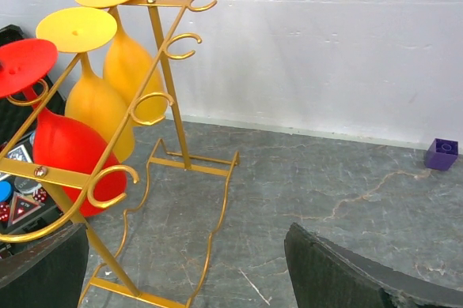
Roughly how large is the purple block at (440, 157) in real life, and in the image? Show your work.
True size ≈ 5.1 cm
Edges: (439, 170), (443, 139)
Apparent size = √((443 - 439)² + (170 - 139)²) = 31 px
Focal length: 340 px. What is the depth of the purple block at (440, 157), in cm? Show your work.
Distance from the camera = focal length · true size / apparent size = 340 · 5.1 / 31 = 55.9 cm
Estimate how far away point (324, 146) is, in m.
0.630
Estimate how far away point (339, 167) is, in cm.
60.0
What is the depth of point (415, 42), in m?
0.488
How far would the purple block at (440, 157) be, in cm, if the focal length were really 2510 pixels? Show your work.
Distance from the camera = focal length · true size / apparent size = 2510 · 5.1 / 31 = 412.9 cm
